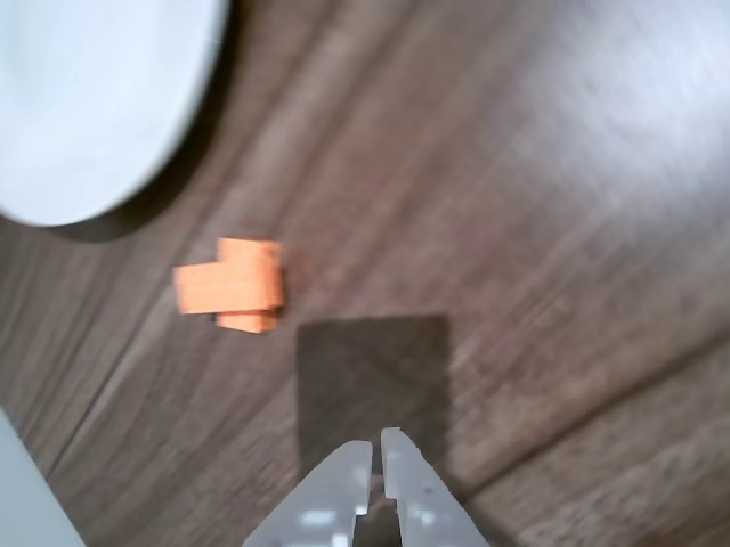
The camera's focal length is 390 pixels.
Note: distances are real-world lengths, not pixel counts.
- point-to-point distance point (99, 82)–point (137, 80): 26 mm
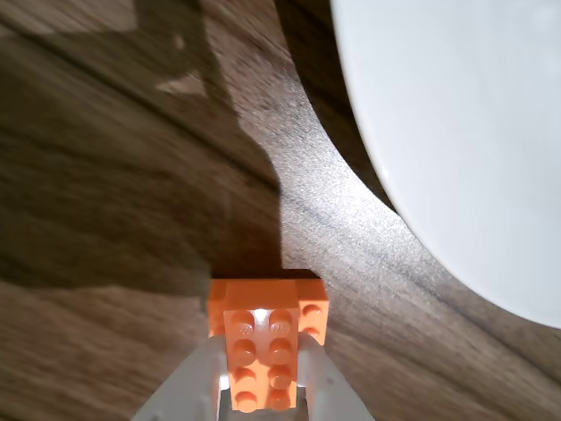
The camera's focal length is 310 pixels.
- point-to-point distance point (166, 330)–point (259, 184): 54 mm
